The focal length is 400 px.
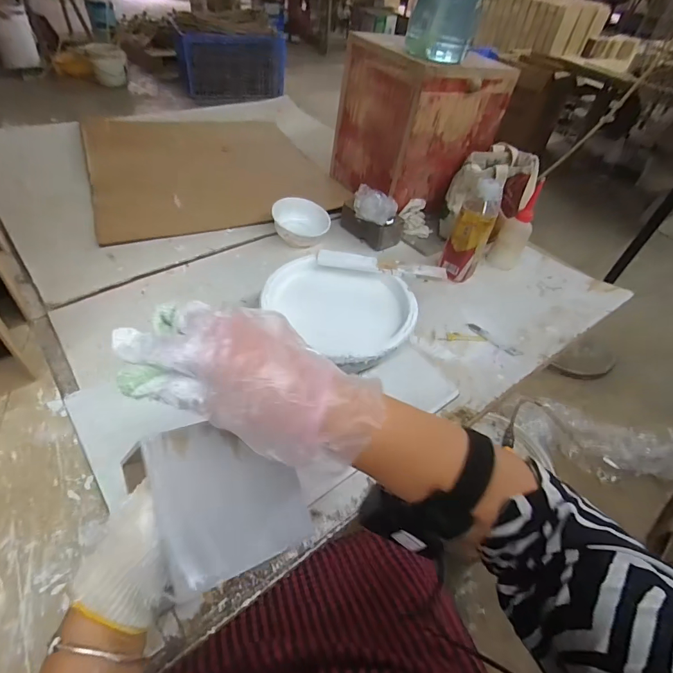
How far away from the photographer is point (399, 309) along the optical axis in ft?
1.985

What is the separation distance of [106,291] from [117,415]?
253 mm

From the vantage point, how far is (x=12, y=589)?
0.362 metres

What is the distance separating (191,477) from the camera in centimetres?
28.3

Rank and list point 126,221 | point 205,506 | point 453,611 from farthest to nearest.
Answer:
1. point 126,221
2. point 453,611
3. point 205,506

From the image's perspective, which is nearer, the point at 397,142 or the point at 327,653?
the point at 327,653

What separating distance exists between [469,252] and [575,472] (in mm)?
938

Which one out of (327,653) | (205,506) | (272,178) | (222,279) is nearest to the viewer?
(205,506)

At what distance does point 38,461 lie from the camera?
0.448m

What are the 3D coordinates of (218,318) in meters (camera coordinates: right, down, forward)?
(-0.078, -0.012, 0.262)

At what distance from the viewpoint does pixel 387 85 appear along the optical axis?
2.508 feet

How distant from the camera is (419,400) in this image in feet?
1.851

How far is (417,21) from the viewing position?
2.378 feet

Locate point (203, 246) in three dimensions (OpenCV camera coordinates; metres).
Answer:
(-0.252, -0.169, 0.755)

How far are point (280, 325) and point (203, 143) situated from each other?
1020mm

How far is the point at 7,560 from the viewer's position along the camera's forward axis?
14.81 inches

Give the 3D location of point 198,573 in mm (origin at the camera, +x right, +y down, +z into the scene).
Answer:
(-92, 159, 261)

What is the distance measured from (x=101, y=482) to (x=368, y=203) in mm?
656

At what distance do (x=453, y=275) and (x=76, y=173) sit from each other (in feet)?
2.741

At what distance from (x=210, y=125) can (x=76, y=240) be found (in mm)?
660

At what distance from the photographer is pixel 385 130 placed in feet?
2.649

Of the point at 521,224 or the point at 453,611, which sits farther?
the point at 521,224

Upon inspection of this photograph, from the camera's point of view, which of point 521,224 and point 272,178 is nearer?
point 521,224
